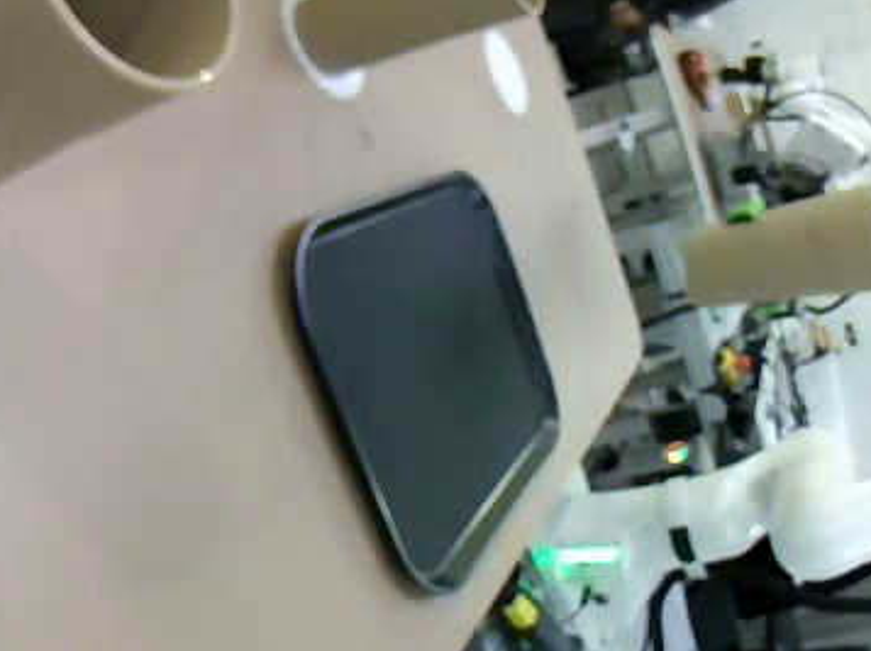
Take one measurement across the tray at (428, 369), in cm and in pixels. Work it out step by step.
Real size ≈ 26.3 cm
Edges: (373, 202), (489, 541)
Size in pixels = √((489 - 373)² + (541 - 202)²) = 358 px
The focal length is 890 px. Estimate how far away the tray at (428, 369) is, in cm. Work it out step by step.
Distance from the camera = focal length × real size / size in pixels = 890 × 26.3 / 358 = 65.4 cm
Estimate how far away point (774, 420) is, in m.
2.589
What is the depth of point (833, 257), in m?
0.666
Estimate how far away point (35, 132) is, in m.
0.221
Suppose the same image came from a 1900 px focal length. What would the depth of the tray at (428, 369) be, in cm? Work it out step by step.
Distance from the camera = focal length × real size / size in pixels = 1900 × 26.3 / 358 = 139.6 cm
